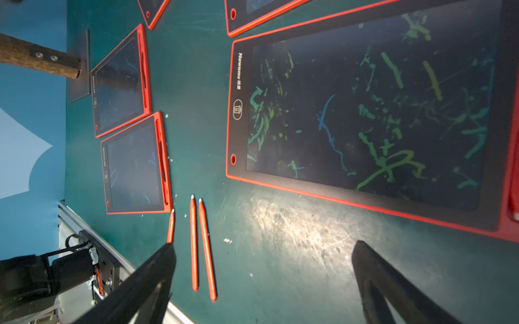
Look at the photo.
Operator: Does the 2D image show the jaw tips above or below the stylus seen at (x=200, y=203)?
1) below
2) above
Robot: 1)
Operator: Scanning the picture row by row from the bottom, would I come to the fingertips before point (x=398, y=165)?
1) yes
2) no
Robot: 1)
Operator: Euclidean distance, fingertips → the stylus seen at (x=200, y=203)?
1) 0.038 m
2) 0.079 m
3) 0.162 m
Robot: 3)
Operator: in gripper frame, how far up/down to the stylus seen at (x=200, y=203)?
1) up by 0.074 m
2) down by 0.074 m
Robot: 2)
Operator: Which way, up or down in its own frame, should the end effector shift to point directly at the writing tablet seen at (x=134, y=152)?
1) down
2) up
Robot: 1)
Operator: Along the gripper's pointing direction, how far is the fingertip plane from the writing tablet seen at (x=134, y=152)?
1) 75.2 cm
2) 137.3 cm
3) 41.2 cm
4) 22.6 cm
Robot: 4)
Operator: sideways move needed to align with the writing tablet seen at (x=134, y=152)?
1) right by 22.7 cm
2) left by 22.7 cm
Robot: 2)
